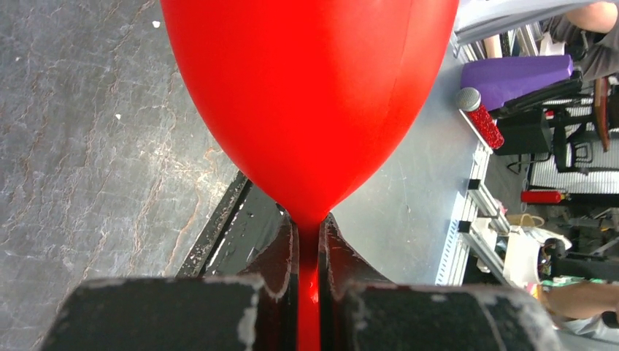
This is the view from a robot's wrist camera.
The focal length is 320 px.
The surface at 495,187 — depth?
Depth: 313.8 cm.
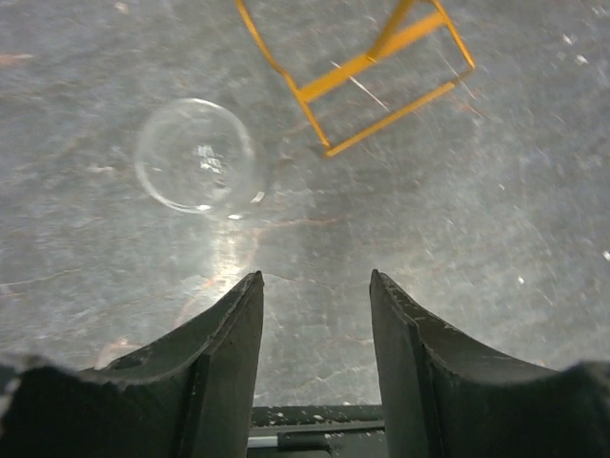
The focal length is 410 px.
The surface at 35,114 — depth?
Depth: 38.5 cm.
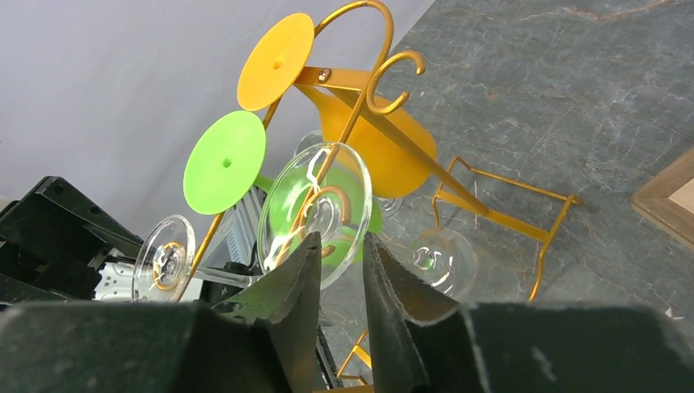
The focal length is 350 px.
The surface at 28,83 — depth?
Depth: 56.2 cm.
